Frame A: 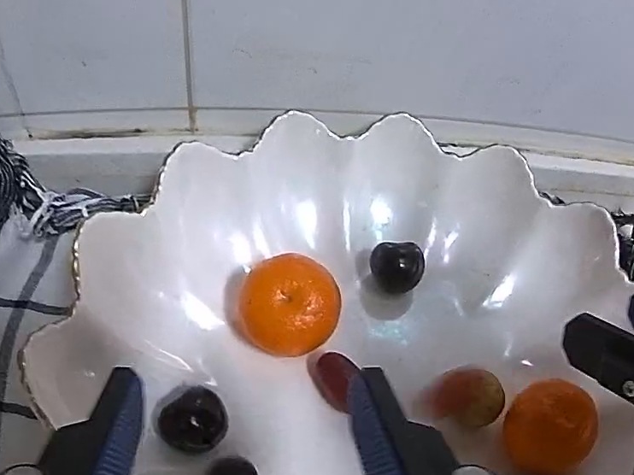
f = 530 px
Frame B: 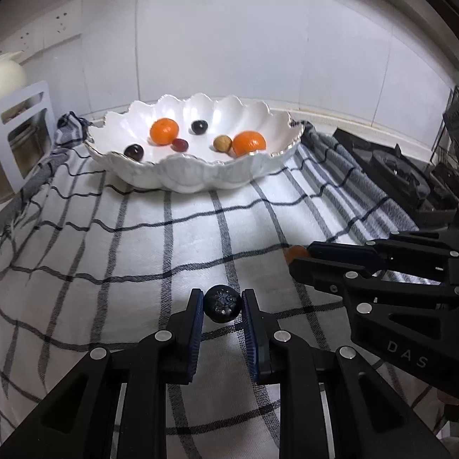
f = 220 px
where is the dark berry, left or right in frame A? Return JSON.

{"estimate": "left"}

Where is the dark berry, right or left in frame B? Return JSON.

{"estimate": "left"}

